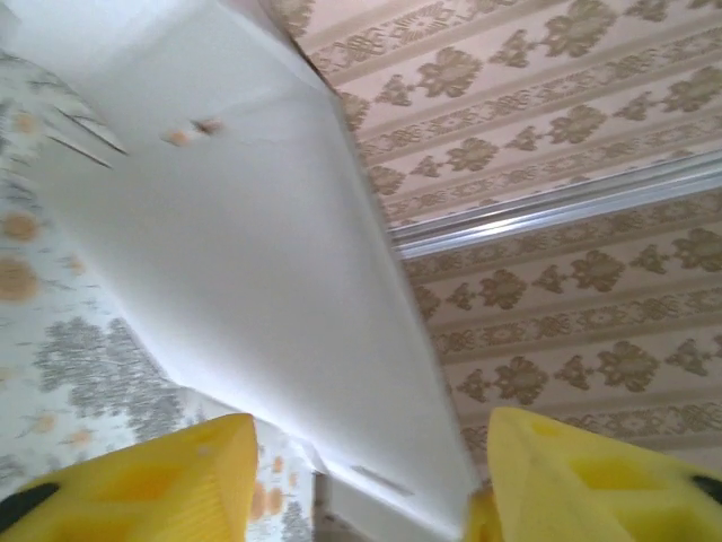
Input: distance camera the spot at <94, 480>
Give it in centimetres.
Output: 7
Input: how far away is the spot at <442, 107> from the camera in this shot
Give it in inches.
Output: 21
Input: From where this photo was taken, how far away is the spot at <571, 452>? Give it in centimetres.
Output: 7
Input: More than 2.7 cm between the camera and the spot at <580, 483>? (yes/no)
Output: yes
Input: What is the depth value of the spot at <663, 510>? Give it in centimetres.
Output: 6
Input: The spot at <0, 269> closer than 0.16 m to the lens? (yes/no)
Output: no
